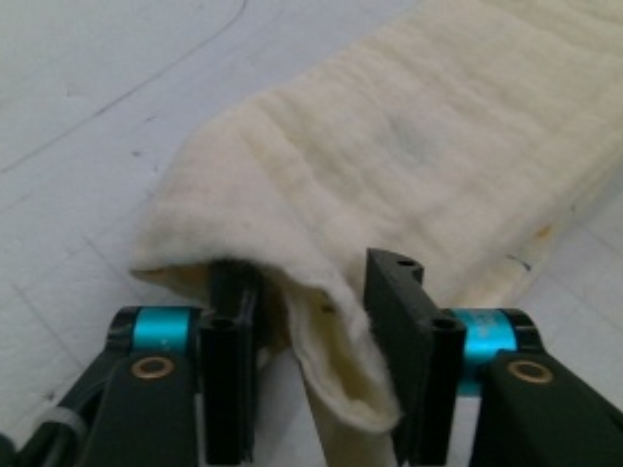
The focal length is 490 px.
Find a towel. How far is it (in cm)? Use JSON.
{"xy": [436, 148], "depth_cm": 10.3}
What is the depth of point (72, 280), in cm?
11.7
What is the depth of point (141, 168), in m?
0.131
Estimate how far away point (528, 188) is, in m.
0.110
